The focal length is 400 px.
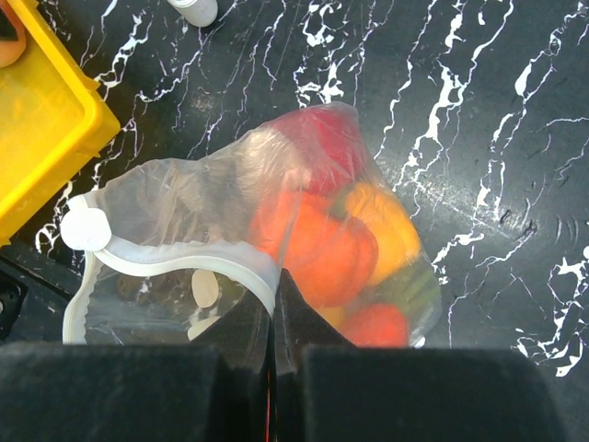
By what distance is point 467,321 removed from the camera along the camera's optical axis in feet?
1.13

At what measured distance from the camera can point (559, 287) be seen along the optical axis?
0.33 metres

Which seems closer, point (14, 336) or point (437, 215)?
point (437, 215)

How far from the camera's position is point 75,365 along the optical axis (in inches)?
1.29

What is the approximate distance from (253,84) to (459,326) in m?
0.29

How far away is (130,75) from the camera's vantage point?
0.41 metres

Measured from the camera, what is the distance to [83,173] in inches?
16.56

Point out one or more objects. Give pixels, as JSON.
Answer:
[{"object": "whitish zipper", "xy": [182, 262]}]

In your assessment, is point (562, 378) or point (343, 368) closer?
point (343, 368)

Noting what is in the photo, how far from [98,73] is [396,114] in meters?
0.31

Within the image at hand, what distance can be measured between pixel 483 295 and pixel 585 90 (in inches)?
7.27

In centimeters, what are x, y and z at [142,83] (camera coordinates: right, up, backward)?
(-15.9, 14.3, -40.8)

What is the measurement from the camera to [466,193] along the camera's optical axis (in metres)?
0.35

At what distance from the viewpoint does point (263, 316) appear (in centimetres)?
9.9

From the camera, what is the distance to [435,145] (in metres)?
0.35

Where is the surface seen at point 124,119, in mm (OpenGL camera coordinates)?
(-179, 107, -412)

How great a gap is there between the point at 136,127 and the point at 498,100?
34.3cm
